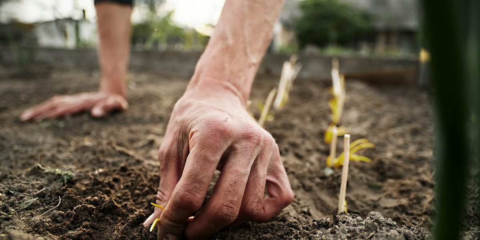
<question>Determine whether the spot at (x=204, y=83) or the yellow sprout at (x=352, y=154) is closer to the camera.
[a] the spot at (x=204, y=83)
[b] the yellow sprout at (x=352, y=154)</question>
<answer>[a]</answer>
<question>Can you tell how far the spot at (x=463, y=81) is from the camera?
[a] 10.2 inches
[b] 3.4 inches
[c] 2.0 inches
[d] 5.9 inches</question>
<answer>[a]</answer>
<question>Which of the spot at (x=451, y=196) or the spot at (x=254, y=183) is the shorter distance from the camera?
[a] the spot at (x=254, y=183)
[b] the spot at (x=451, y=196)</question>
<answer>[b]</answer>
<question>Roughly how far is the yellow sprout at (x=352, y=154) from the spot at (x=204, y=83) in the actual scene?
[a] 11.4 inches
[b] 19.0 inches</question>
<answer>[a]</answer>
